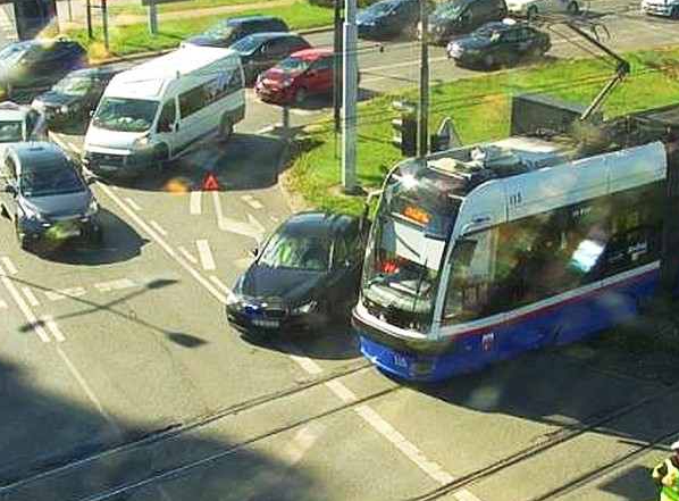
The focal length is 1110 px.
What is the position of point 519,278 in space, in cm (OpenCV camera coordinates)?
(246, 39, 1517)

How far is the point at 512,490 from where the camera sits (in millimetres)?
12729

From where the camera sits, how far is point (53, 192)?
21376mm

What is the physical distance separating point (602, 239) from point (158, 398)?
672 cm

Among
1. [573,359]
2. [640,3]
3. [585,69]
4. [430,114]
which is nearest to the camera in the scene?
[573,359]

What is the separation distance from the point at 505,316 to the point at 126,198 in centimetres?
1180

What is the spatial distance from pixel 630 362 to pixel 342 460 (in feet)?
16.5

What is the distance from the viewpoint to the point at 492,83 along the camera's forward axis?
33339mm

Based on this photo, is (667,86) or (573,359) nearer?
(573,359)

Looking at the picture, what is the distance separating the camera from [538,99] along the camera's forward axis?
23.3 metres

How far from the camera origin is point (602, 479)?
1297 cm

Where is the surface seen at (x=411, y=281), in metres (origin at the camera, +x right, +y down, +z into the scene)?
(0.97, 0.41, 14.92)

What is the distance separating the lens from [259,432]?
14.1 metres

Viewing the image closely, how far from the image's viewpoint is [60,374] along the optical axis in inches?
625

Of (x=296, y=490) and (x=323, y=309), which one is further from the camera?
(x=323, y=309)

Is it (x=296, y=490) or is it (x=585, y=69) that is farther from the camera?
(x=585, y=69)

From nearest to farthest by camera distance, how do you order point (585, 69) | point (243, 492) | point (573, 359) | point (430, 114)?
point (243, 492), point (573, 359), point (430, 114), point (585, 69)

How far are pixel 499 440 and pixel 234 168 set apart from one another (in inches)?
556

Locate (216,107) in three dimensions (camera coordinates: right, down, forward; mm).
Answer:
(-3046, -3535, 27603)

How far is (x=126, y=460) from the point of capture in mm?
13488

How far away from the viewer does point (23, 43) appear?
35305 mm

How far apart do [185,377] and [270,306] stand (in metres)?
1.71

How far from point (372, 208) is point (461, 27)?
63.4ft
